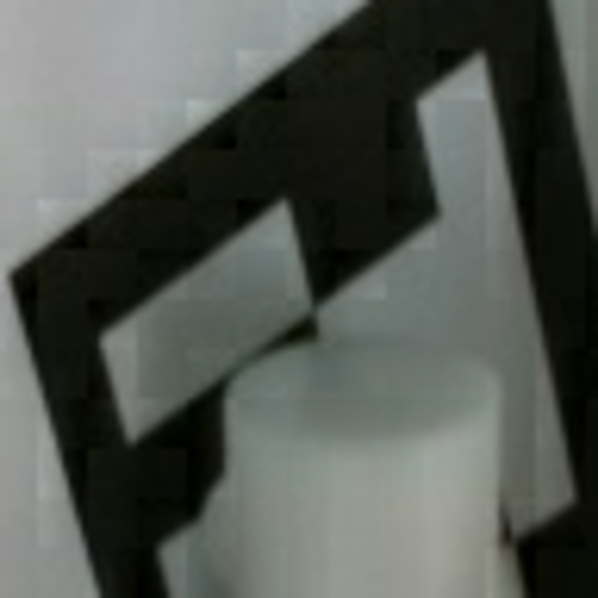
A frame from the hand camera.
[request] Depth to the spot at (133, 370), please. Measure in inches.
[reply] 3.4 in
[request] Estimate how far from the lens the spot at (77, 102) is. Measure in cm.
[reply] 8.4 cm
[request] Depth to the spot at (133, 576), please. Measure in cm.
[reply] 8.9 cm
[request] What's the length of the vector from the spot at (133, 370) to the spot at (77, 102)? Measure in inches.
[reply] 0.5 in
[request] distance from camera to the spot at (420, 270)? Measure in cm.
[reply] 8.6 cm
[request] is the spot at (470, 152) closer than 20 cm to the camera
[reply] yep
